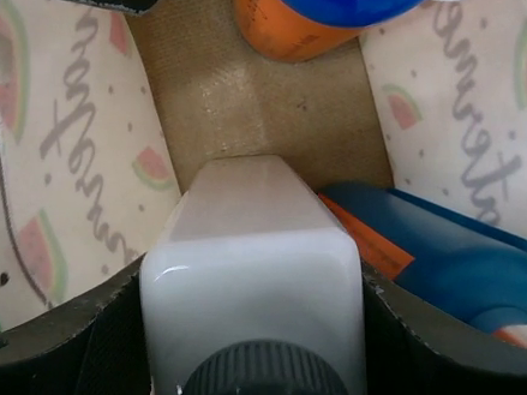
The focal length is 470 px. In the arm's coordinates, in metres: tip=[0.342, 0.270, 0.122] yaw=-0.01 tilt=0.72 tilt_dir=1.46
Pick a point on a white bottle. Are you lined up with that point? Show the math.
White bottle: at (249, 250)
Where the gripper would land if lowered vertically: (248, 256)
Offset right in the image: about -0.004 m
Offset up in the image: about 0.016 m
Image right, in the arm's axes = (cos(yaw), sin(yaw)) = (cos(-0.01), sin(-0.01)) = (1.000, -0.010)
Image up, in the arm's axes = (-sin(yaw), cos(yaw)) = (0.010, 1.000)
Move = offset right * image right + offset up * image up = -0.004 * (1.000, -0.010) + 0.016 * (0.010, 1.000) = (-0.004, 0.016) m
Target = tip + move = (0.342, 0.270) + (-0.004, 0.016) = (0.338, 0.286) m
Length of the move = sqrt((-0.004)^2 + 0.016^2) = 0.016 m
Lined up (within 0.02 m)? 0.016 < 0.02, so yes
